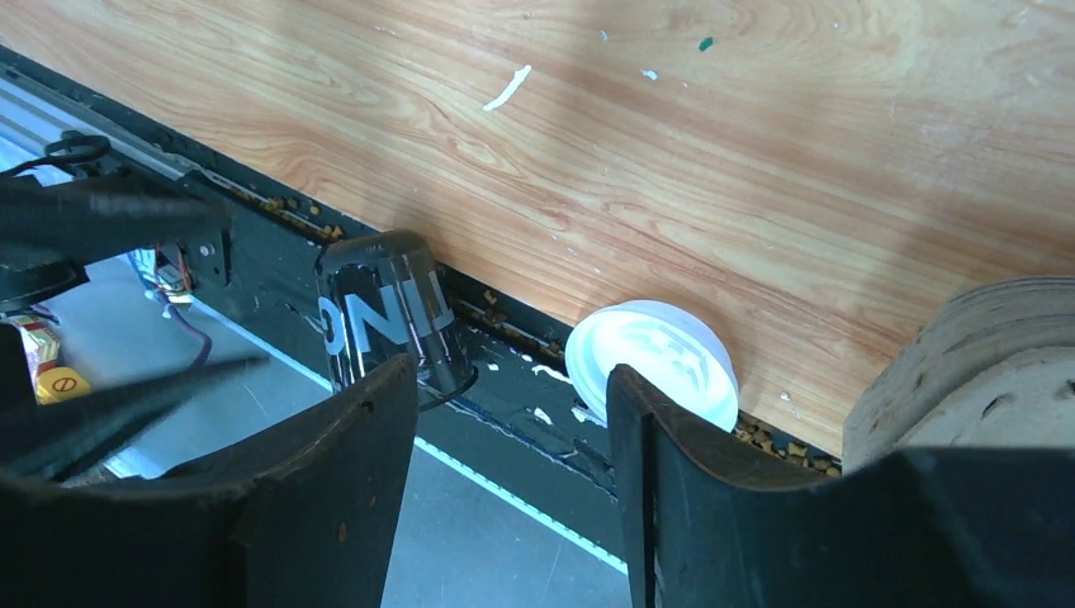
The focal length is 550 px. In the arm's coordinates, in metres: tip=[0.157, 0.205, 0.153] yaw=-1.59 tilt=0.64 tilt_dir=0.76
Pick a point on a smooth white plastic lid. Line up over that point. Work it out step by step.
Smooth white plastic lid: pixel (643, 335)
Spot straight below the gripper: (656, 227)
Gap right in the picture ≈ 0.000 m
Gap up in the picture ≈ -0.053 m
Picture right, in the arm's axes = (cos(yaw), sin(yaw)) = (cos(-1.59), sin(-1.59)) = (-0.019, -1.000)
Picture up, in the arm's axes = (-sin(yaw), cos(yaw)) = (1.000, -0.019)
Move = gap right * picture right + gap up * picture up = 0.000 * (-0.019, -1.000) + (-0.053) * (1.000, -0.019) = (-0.053, 0.001) m
Goal = tip + move = (0.157, 0.205) + (-0.053, 0.001) = (0.104, 0.206) m
Length of the move = sqrt((-0.053)^2 + 0.001^2) = 0.053 m
Lined up before the move (within 0.02 m)? 0.053 >= 0.02, so no
